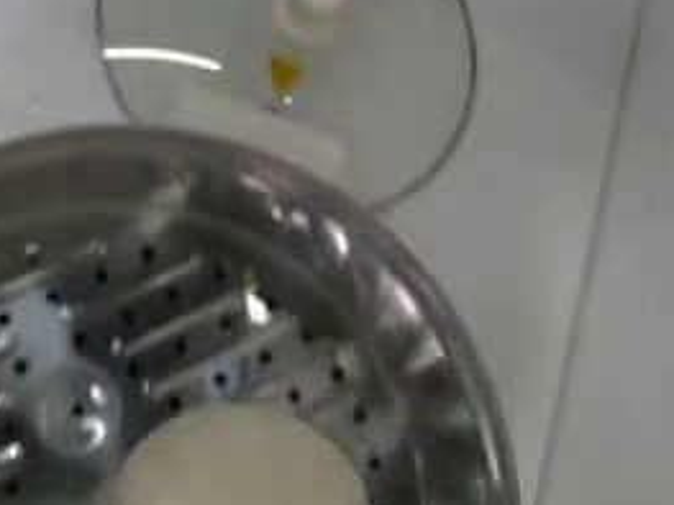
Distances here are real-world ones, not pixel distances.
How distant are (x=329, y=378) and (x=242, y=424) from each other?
17.6cm

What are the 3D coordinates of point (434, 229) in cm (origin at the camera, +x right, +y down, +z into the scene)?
(6.6, -1.5, 61.9)

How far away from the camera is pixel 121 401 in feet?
1.192

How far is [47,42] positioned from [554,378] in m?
0.423

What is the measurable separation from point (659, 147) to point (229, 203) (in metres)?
0.401

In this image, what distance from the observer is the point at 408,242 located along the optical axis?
1.999ft

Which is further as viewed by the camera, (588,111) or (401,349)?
(588,111)

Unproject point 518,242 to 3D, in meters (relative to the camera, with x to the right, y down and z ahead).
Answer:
(0.128, -0.006, 0.640)

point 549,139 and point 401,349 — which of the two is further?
point 549,139

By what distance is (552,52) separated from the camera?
70.2 centimetres

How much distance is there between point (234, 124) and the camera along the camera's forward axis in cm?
36.3

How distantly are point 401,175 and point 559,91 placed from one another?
15.8cm

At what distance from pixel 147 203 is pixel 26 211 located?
0.182ft

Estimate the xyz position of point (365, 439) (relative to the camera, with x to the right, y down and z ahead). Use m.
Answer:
(0.012, 0.088, 0.396)

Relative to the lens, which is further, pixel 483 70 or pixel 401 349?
pixel 483 70

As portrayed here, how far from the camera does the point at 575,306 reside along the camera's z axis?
0.641 m

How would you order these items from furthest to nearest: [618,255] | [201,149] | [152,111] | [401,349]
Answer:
[618,255], [152,111], [401,349], [201,149]

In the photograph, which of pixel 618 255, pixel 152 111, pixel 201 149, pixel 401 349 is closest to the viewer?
pixel 201 149

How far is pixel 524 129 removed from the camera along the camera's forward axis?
0.671m

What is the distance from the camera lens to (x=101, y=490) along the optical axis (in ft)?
1.141

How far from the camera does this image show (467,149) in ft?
2.128

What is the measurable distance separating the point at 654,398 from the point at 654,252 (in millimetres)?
114

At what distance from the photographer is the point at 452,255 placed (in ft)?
2.029
